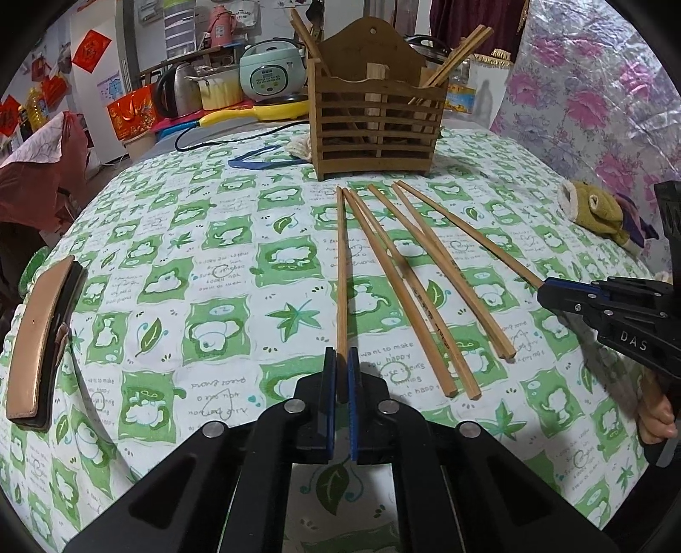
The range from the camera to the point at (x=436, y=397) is 12.2 cm.
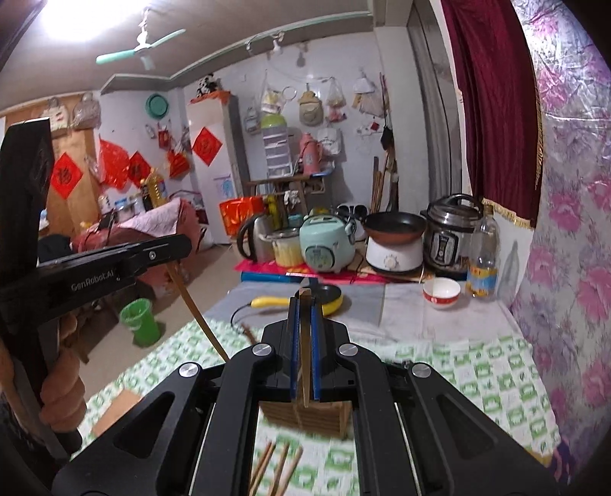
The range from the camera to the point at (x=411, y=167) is 193.9 cm.
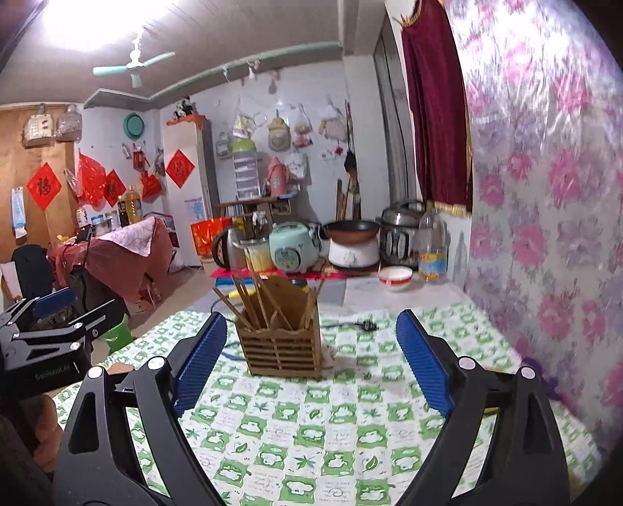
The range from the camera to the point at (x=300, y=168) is 239.8 cm.
